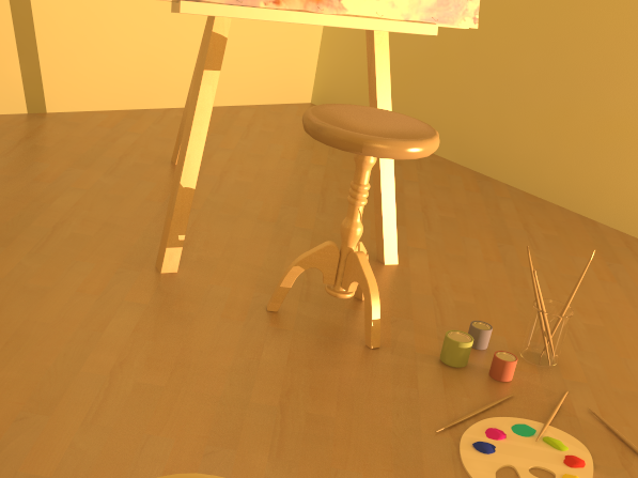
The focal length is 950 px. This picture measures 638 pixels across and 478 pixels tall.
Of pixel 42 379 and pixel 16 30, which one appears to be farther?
pixel 16 30

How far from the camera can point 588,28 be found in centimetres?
381

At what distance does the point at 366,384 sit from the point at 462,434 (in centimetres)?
27

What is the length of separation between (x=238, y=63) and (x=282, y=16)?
2050 millimetres

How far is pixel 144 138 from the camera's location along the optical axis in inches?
154

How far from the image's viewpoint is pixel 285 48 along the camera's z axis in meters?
4.79

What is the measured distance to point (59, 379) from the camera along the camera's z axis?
2.05 metres

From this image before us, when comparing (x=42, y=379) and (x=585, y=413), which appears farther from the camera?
(x=585, y=413)

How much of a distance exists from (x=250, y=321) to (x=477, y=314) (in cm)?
70

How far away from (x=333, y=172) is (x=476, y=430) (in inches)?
75.5

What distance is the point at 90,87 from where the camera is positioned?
163 inches

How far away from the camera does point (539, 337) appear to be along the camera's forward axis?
2.49m

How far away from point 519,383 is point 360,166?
683mm

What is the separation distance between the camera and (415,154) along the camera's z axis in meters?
2.29

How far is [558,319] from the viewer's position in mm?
2458

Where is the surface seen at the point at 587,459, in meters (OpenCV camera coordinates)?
(0.60, 0.49, 2.10)

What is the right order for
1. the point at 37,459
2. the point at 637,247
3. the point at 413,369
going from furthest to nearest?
the point at 637,247 > the point at 413,369 > the point at 37,459

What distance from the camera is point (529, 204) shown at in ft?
12.9

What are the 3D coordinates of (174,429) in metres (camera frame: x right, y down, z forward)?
(-0.30, 0.40, 1.95)

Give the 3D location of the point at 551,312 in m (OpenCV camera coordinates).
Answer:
(0.62, 0.20, 2.56)

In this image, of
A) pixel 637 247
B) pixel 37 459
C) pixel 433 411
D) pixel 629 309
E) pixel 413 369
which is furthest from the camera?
pixel 637 247

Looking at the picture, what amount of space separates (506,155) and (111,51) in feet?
5.79
